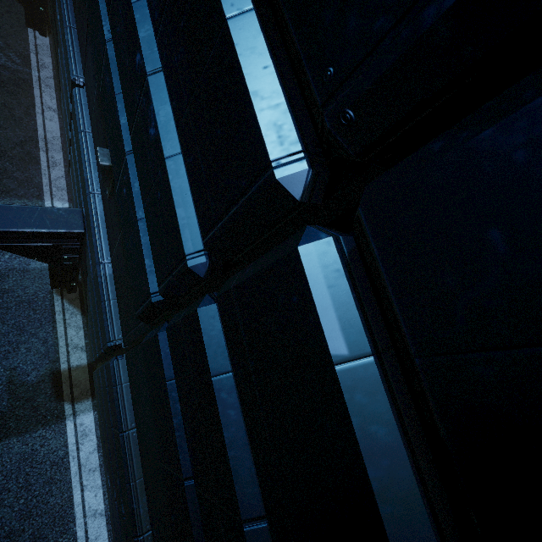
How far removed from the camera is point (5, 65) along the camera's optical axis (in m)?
10.9

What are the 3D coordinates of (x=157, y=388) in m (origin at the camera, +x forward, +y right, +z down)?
(2.47, -1.03, 1.07)

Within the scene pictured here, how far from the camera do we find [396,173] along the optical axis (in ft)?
2.35

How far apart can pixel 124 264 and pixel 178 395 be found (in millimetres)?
2814

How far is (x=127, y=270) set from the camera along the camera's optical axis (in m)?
4.06

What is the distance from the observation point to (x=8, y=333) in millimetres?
8344

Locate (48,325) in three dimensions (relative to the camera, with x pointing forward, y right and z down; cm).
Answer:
(897, -736, 181)

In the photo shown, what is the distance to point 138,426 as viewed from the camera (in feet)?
14.0

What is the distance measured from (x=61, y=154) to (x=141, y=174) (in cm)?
1197

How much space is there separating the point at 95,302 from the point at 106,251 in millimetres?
1270

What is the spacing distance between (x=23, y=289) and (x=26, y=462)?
514 cm

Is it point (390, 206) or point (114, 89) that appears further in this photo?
point (114, 89)

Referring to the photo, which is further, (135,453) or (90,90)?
(90,90)

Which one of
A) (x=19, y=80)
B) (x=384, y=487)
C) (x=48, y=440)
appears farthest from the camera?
(x=19, y=80)

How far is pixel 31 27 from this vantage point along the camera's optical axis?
472 inches

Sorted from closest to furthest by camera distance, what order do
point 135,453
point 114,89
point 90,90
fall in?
1. point 114,89
2. point 135,453
3. point 90,90

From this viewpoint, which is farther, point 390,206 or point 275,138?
point 275,138

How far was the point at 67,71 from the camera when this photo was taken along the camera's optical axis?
260 inches

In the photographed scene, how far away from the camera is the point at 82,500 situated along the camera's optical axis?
26.5ft

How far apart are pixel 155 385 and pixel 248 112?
2.44 metres

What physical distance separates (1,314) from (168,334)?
9865mm

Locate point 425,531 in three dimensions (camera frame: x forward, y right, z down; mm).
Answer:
(753, 430, 724)

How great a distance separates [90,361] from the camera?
30.5 ft
